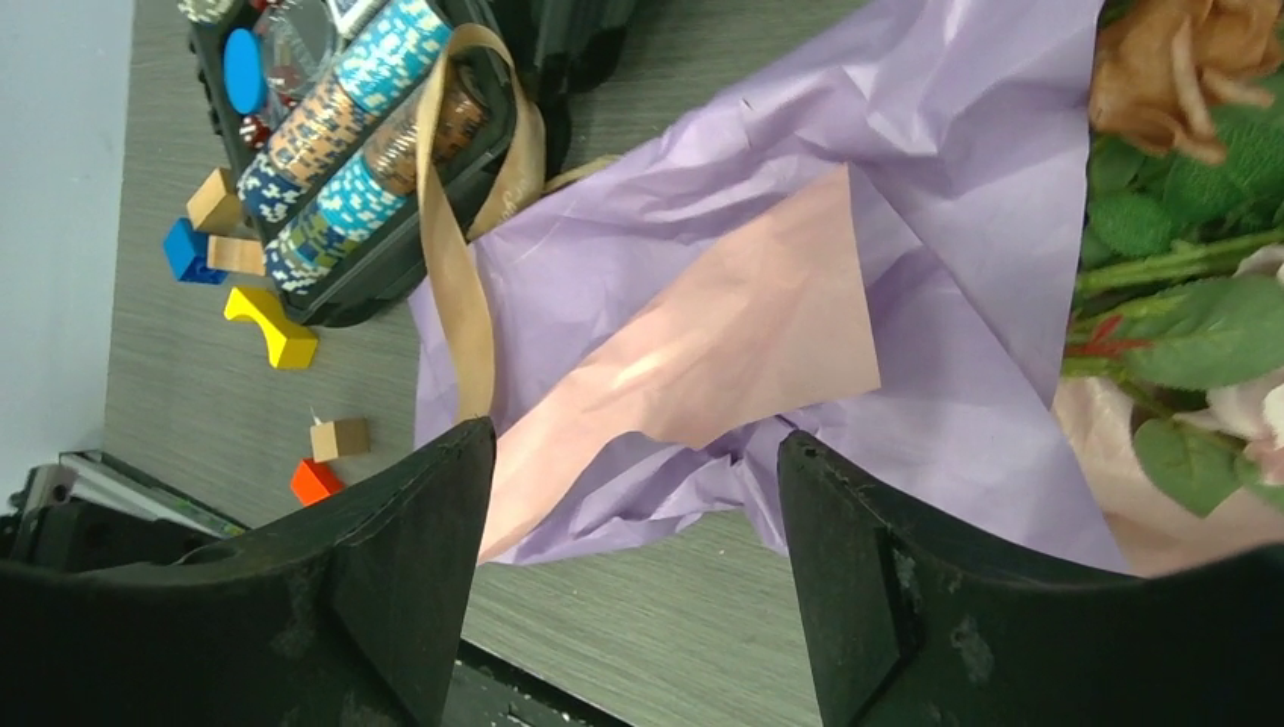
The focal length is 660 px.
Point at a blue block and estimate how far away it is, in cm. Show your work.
Pixel: (185, 241)
Edges: (176, 225), (205, 283)
Span in the image = sqrt((205 - 176)^2 + (283 - 225)^2) = 65 px
Actual span ≈ 4.7 cm
Depth = focal length * actual span / span in the image = 660 * 4.7 / 65 = 47.7 cm
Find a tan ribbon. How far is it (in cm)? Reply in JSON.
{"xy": [520, 180], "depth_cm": 33.0}
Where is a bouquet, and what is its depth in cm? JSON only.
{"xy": [1174, 336], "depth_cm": 19.0}
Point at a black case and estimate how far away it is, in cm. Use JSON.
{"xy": [564, 34], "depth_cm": 26.5}
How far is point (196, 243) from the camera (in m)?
0.494
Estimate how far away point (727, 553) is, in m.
0.318
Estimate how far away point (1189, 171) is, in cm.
19.1
